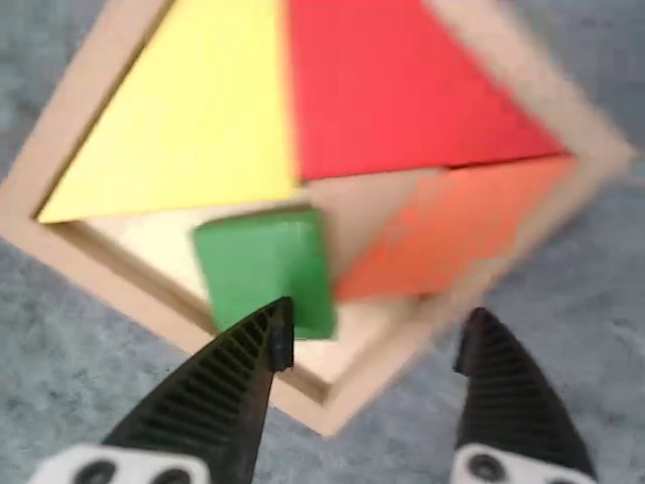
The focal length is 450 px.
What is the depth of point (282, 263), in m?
0.125
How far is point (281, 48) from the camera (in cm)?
10.9
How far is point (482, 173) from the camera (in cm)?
12.0
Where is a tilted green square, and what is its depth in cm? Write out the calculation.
Position in the image: (264, 264)
Opposite edges: (207, 286), (329, 269)
Apparent span = sqrt((329 - 207)^2 + (286 - 269)^2) = 123 px
Actual span ≈ 3.6 cm
Depth = focal length * actual span / apparent span = 450 * 3.6 / 123 = 13.2 cm
